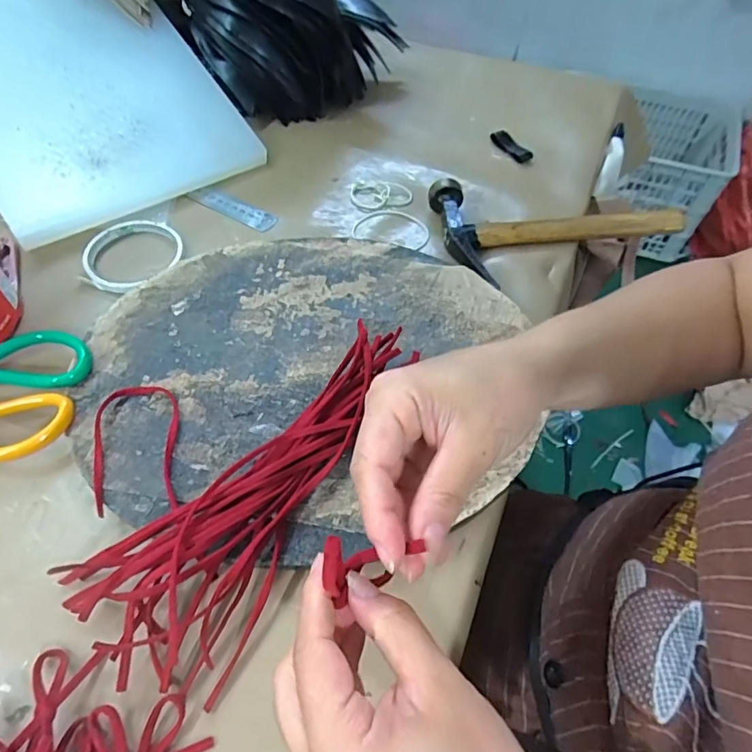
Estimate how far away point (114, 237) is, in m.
0.47
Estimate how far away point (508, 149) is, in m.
0.59
